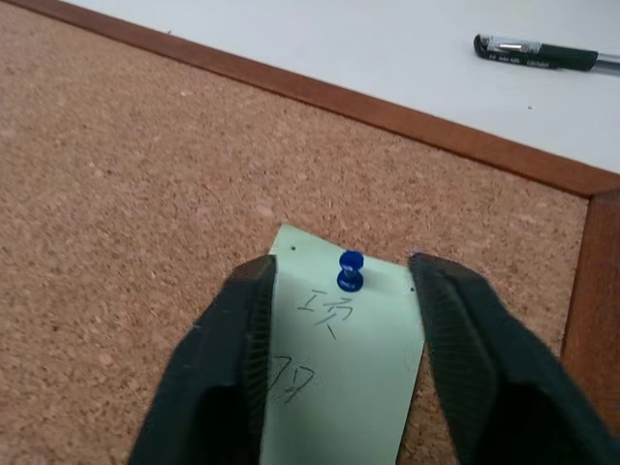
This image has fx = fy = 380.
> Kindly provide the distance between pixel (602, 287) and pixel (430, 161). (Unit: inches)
It comes to 2.7 inches.
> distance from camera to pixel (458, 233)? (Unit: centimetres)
I'd say 12.3 centimetres.
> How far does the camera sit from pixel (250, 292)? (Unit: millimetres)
It's about 87 millimetres away.
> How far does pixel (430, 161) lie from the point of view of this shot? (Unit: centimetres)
14.6 centimetres or so.
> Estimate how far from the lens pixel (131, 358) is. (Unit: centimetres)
The camera is 9.9 centimetres from pixel (131, 358).
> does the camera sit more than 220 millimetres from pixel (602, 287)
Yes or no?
No
